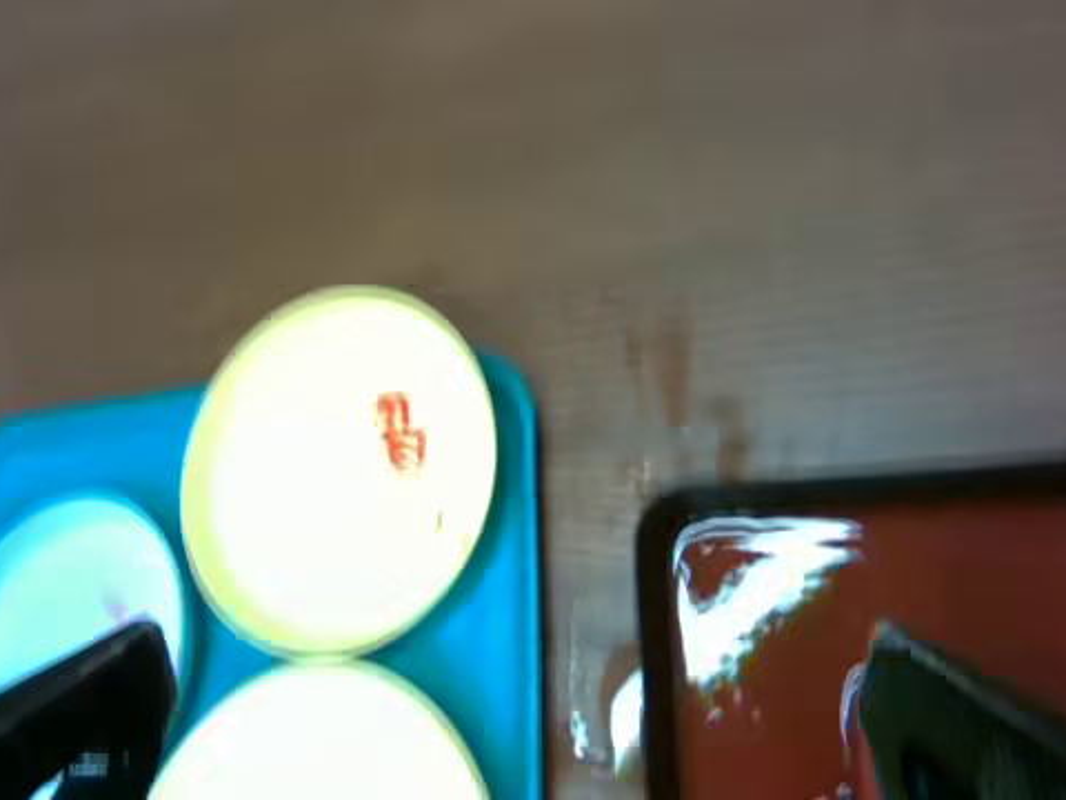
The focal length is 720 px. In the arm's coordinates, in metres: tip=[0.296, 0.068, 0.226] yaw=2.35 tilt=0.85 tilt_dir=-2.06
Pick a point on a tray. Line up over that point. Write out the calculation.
Tray: pixel (509, 578)
Where the gripper would land: (692, 674)
Error right in the picture ~ -0.082 m
Error up in the picture ~ 0.042 m
Picture right, in the arm's axes = (cos(yaw), sin(yaw)) = (cos(2.35), sin(2.35)) = (-0.703, 0.711)
Picture up, in the arm's axes = (-sin(yaw), cos(yaw)) = (-0.711, -0.703)
Move = error right * picture right + error up * picture up = -0.082 * (-0.703, 0.711) + 0.042 * (-0.711, -0.703) = (0.028, -0.088) m
Target = tip + move = (0.296, 0.068) + (0.028, -0.088) = (0.324, -0.020) m
Length of the move = sqrt(0.028**2 + (-0.088)**2) = 0.092 m
Lined up already (within 0.02 m)? 0.092 >= 0.02, so no
